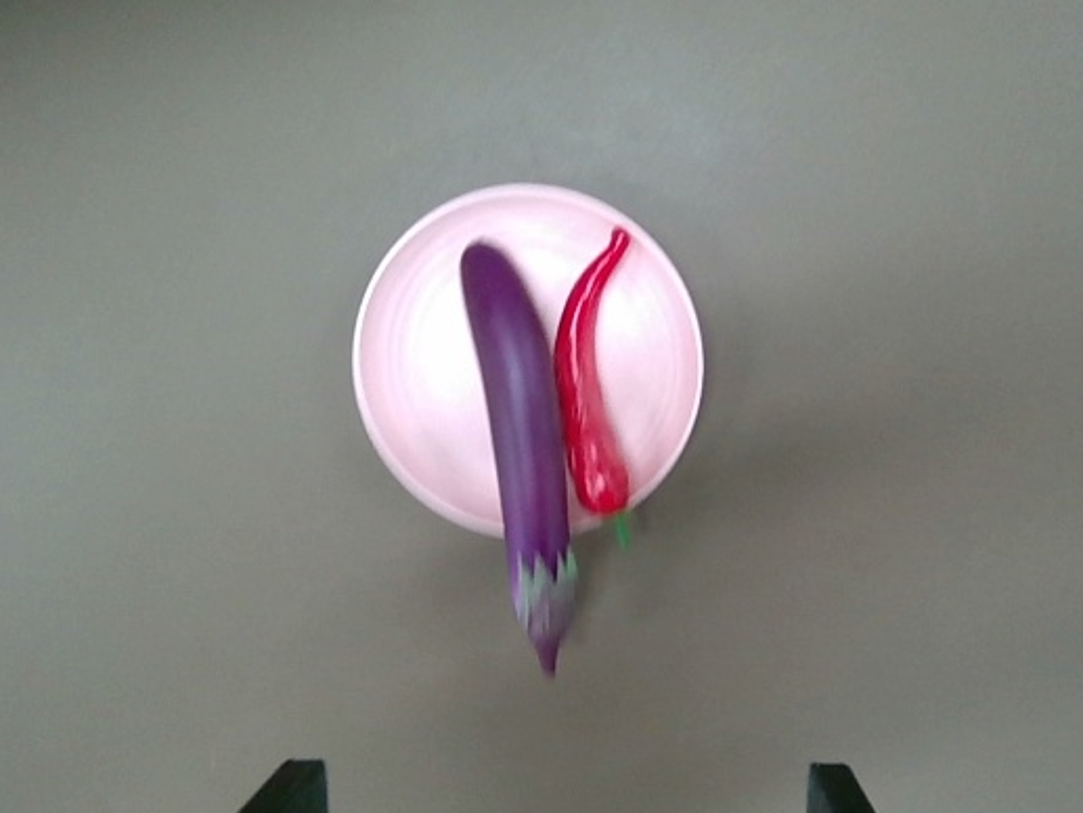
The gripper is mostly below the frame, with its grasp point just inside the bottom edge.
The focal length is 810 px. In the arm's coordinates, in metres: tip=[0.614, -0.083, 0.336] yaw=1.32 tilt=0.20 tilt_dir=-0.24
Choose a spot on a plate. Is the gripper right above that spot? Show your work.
Plate: pixel (417, 376)
Spot straight below the gripper: (602, 427)
Offset right in the picture ≈ -0.108 m
Offset up in the picture ≈ 0.028 m
Picture right, in the arm's axes = (cos(yaw), sin(yaw)) = (cos(1.32), sin(1.32)) = (0.248, 0.969)
Picture up, in the arm's axes = (-sin(yaw), cos(yaw)) = (-0.969, 0.248)
Move = offset right · picture right + offset up · picture up = -0.108 · (0.248, 0.969) + 0.028 · (-0.969, 0.248) = (-0.054, -0.098) m
New position = tip + move = (0.614, -0.083) + (-0.054, -0.098) = (0.560, -0.181) m
Distance to move = √((-0.054)² + (-0.098)²) = 0.112 m
Lined up (within 0.02 m)? 0.112 ≥ 0.02, so no
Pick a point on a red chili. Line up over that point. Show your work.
Red chili: pixel (600, 474)
Spot straight below the gripper: (602, 427)
Offset right in the picture ≈ -0.002 m
Offset up in the picture ≈ -0.026 m
Picture right, in the arm's axes = (cos(yaw), sin(yaw)) = (cos(1.32), sin(1.32)) = (0.248, 0.969)
Picture up, in the arm's axes = (-sin(yaw), cos(yaw)) = (-0.969, 0.248)
Move = offset right · picture right + offset up · picture up = -0.002 · (0.248, 0.969) + (-0.026) · (-0.969, 0.248) = (0.025, -0.008) m
New position = tip + move = (0.614, -0.083) + (0.025, -0.008) = (0.639, -0.091) m
Distance to move = √(0.025² + (-0.008)²) = 0.026 m
Lined up to begin with (within 0.02 m)? 0.026 ≥ 0.02, so no
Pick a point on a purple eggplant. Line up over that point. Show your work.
Purple eggplant: pixel (512, 344)
Spot straight below the gripper: (602, 427)
Offset right in the picture ≈ -0.047 m
Offset up in the picture ≈ 0.050 m
Picture right, in the arm's axes = (cos(yaw), sin(yaw)) = (cos(1.32), sin(1.32)) = (0.248, 0.969)
Picture up, in the arm's axes = (-sin(yaw), cos(yaw)) = (-0.969, 0.248)
Move = offset right · picture right + offset up · picture up = -0.047 · (0.248, 0.969) + 0.050 · (-0.969, 0.248) = (-0.060, -0.033) m
New position = tip + move = (0.614, -0.083) + (-0.060, -0.033) = (0.554, -0.116) m
Distance to move = √((-0.060)² + (-0.033)²) = 0.068 m
Lined up to begin with (within 0.02 m)? 0.068 ≥ 0.02, so no
